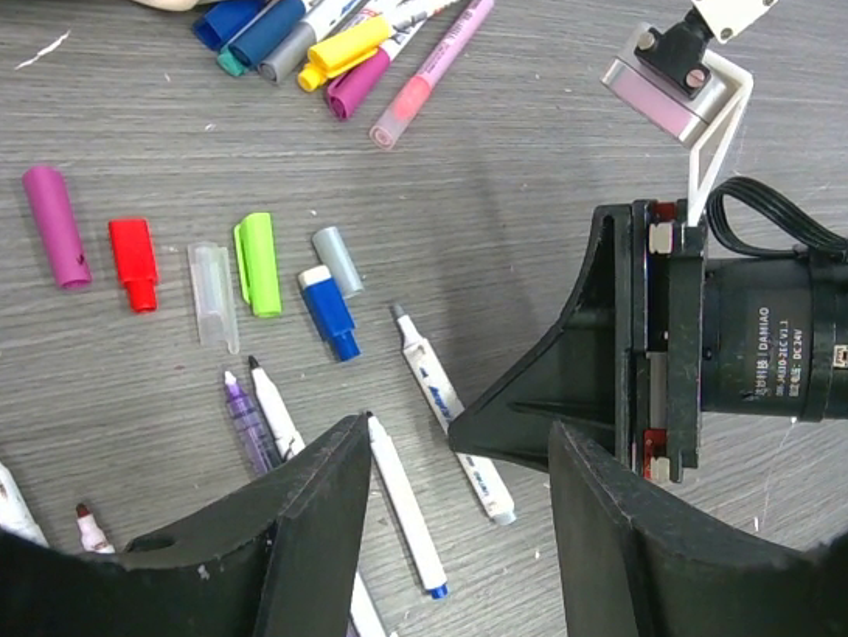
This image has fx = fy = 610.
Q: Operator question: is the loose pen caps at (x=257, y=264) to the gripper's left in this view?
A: yes
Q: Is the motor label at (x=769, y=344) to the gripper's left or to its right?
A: Right!
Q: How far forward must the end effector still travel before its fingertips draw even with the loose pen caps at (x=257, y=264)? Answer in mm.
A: 103 mm.
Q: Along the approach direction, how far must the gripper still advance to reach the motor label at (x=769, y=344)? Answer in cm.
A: Around 4.8 cm forward.
